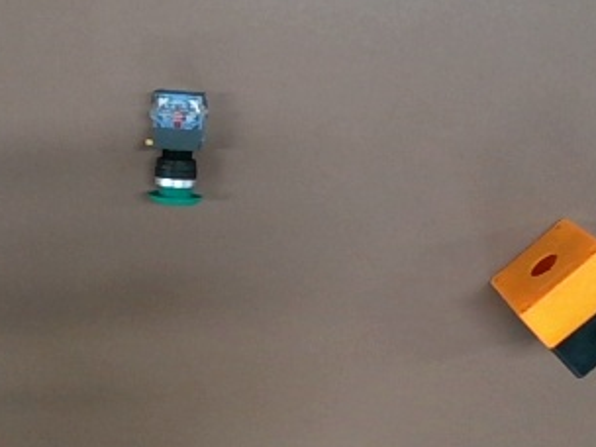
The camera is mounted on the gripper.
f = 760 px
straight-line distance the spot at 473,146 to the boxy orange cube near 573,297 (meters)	0.127
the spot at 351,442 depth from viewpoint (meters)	0.609
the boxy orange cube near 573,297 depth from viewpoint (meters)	0.503
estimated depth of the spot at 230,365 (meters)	0.588
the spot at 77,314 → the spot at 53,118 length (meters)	0.150
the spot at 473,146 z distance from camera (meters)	0.552
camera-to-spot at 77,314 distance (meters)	0.573
